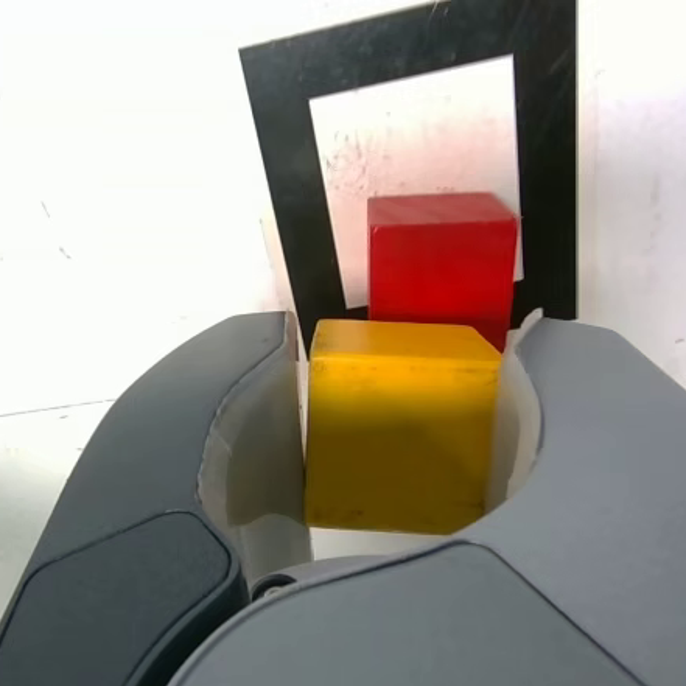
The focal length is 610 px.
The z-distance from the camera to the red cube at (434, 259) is 16.6cm.
